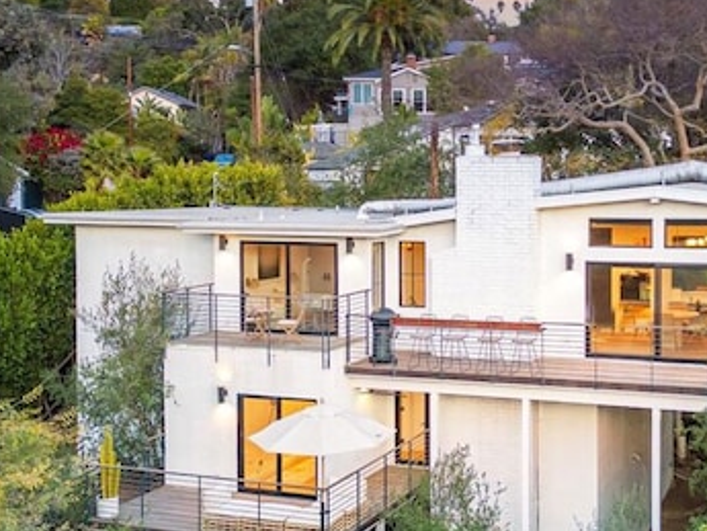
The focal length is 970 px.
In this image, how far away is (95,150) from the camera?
3971 centimetres

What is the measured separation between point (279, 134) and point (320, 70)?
29.3m

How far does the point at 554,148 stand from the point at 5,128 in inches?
799

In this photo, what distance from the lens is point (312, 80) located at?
70.4 meters

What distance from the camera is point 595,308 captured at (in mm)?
16913

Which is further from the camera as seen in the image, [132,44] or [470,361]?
[132,44]

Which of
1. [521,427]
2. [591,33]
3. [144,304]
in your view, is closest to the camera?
[521,427]

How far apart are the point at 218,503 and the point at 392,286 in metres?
5.00

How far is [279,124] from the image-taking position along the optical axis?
49144mm

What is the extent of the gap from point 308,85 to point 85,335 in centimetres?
5290

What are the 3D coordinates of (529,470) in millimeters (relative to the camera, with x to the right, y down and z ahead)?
(2858, 3323, 15583)

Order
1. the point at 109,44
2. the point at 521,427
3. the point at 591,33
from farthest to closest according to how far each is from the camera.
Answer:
the point at 109,44, the point at 591,33, the point at 521,427

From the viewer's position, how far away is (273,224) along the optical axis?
1799 centimetres

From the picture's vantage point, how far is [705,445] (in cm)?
1349

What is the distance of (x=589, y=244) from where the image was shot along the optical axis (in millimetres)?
16863

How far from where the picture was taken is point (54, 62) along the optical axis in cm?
5345

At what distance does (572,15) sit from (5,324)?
21320 mm

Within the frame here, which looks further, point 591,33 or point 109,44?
point 109,44

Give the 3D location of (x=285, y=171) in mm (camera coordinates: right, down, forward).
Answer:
(-2463, -3511, 36604)

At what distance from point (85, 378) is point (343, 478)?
232 inches

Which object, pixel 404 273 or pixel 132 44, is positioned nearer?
pixel 404 273

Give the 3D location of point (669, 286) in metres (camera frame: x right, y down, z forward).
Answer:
(5.41, 0.35, 16.21)

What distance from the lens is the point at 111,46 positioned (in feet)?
239
